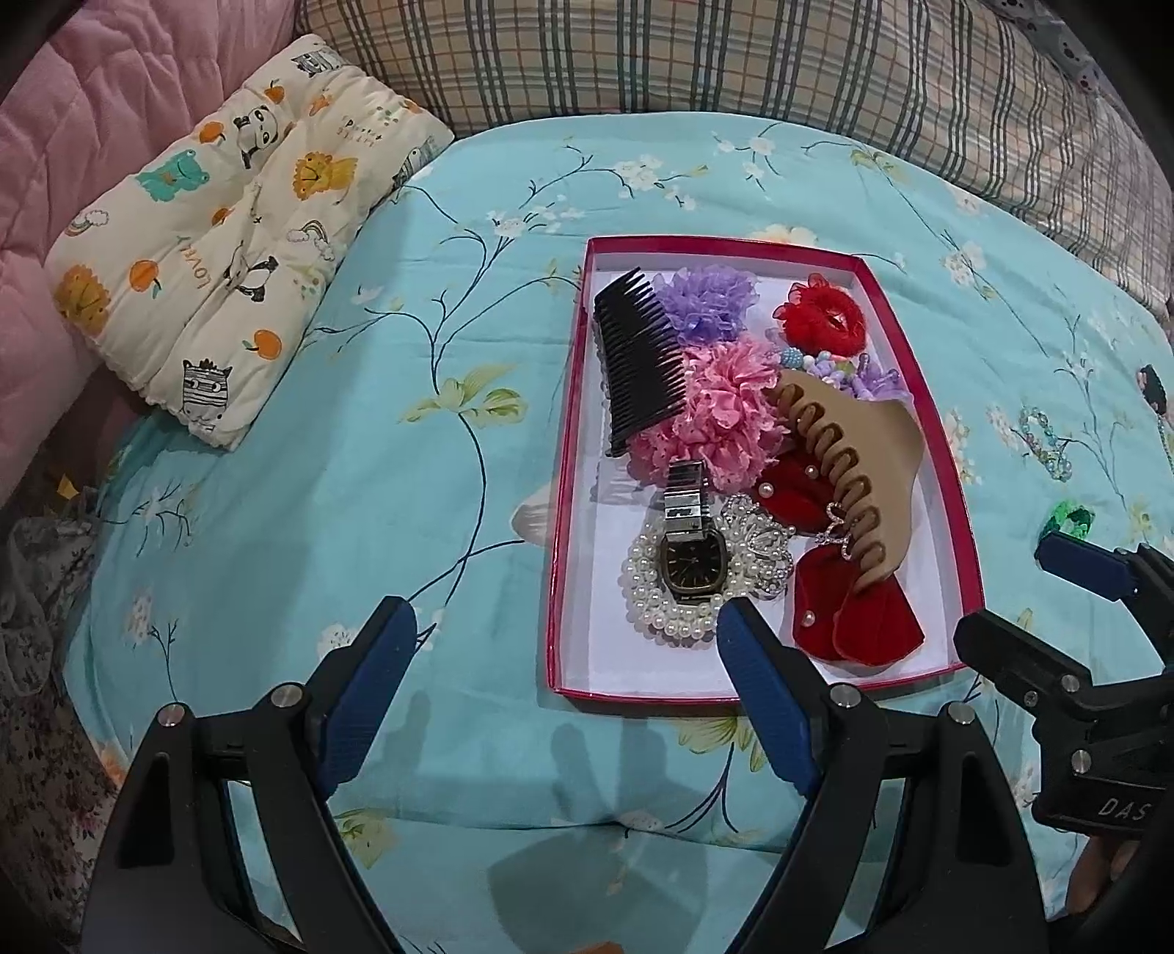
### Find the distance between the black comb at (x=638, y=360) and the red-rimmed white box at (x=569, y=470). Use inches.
2.9

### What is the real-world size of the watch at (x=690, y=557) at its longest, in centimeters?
6.3

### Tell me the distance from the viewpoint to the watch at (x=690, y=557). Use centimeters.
18.9

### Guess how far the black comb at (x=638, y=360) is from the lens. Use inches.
9.1

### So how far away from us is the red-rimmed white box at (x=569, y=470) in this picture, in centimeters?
20.6

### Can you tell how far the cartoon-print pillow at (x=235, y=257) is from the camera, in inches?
10.2

